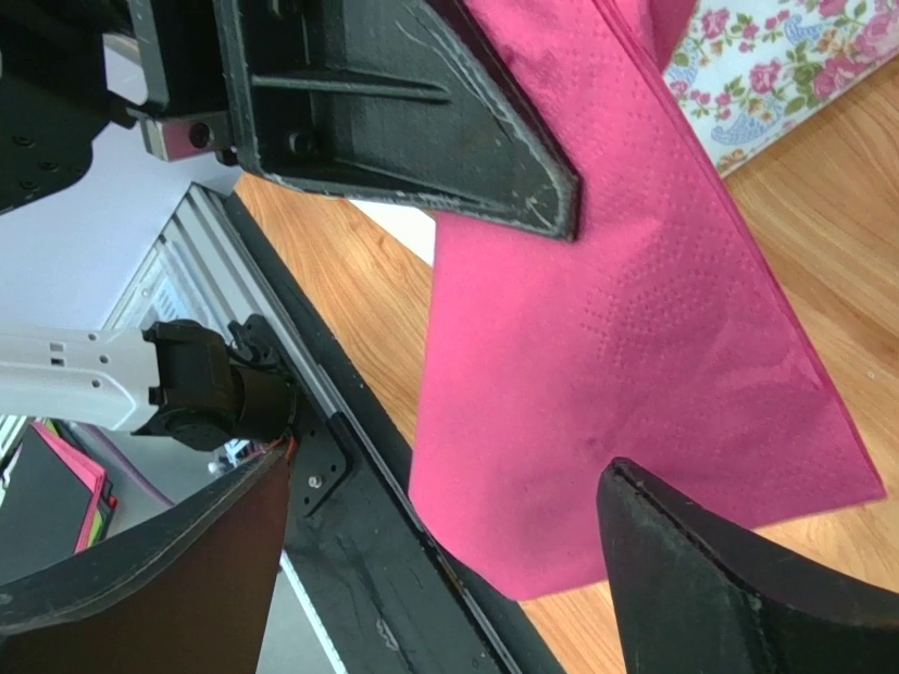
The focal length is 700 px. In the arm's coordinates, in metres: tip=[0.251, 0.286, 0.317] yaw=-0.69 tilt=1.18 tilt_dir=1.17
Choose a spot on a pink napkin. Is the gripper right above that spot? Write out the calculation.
Pink napkin: pixel (616, 349)
Going straight down, the gripper lands at: (517, 480)
Offset right in the image ~ 0.037 m
Offset up in the image ~ 0.023 m
Image right, in the arm's axes = (cos(yaw), sin(yaw)) = (cos(-0.69), sin(-0.69)) = (0.771, -0.637)
Image up, in the arm's axes = (-sin(yaw), cos(yaw)) = (0.637, 0.771)
Move = offset right * image right + offset up * image up = 0.037 * (0.771, -0.637) + 0.023 * (0.637, 0.771) = (0.043, -0.006) m
Goal = tip + move = (0.251, 0.286) + (0.043, -0.006) = (0.294, 0.280) m
Length of the move = sqrt(0.043**2 + (-0.006)**2) = 0.043 m
Lined up (within 0.02 m)? 0.043 >= 0.02, so no
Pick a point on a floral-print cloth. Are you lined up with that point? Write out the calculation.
Floral-print cloth: pixel (771, 55)
Going straight down, the gripper lands at: (517, 480)
Offset right in the image ~ 0.038 m
Offset up in the image ~ 0.267 m
Image right, in the arm's axes = (cos(yaw), sin(yaw)) = (cos(-0.69), sin(-0.69)) = (0.771, -0.637)
Image up, in the arm's axes = (-sin(yaw), cos(yaw)) = (0.637, 0.771)
Move = offset right * image right + offset up * image up = 0.038 * (0.771, -0.637) + 0.267 * (0.637, 0.771) = (0.199, 0.182) m
Goal = tip + move = (0.251, 0.286) + (0.199, 0.182) = (0.450, 0.468) m
Length of the move = sqrt(0.199**2 + 0.182**2) = 0.270 m
Lined up (within 0.02 m)? 0.270 >= 0.02, so no
